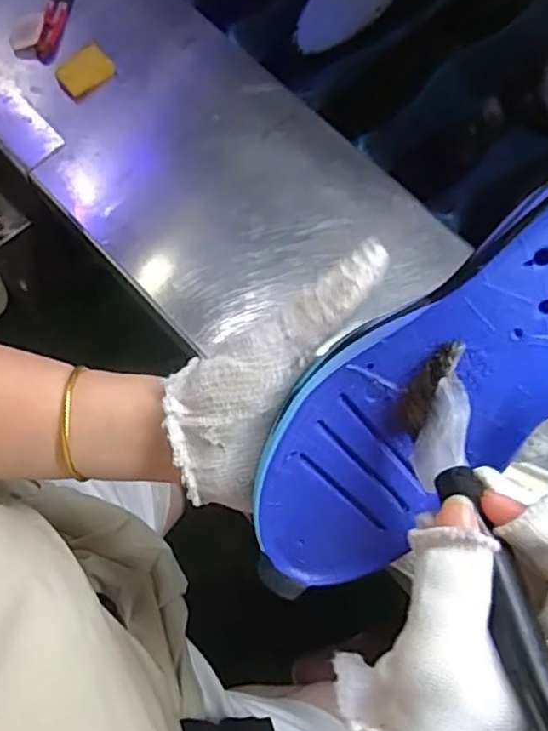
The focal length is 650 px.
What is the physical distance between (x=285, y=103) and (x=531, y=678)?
57.0 centimetres

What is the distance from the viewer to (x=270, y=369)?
0.292 meters

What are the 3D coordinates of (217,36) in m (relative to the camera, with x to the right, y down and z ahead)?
(-0.065, -0.317, 0.679)

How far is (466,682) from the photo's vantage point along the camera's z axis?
20.7 cm

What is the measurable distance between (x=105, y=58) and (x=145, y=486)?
423 millimetres

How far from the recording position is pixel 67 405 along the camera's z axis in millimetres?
323

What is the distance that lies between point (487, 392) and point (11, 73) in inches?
23.33

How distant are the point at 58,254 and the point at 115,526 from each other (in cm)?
37.5

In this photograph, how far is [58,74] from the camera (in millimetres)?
633

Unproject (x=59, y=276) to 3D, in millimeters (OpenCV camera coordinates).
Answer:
(-251, -96, 729)

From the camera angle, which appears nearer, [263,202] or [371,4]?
[263,202]

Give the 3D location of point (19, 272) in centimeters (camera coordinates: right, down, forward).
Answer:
(-28.7, -9.7, 69.9)

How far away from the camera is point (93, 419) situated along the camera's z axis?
12.68 inches

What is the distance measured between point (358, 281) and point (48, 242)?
0.503 m

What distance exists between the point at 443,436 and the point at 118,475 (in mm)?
169

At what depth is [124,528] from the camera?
44.6cm

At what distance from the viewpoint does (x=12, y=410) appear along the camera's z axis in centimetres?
31.4

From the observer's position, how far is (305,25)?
2.433 ft

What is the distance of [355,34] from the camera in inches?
28.99
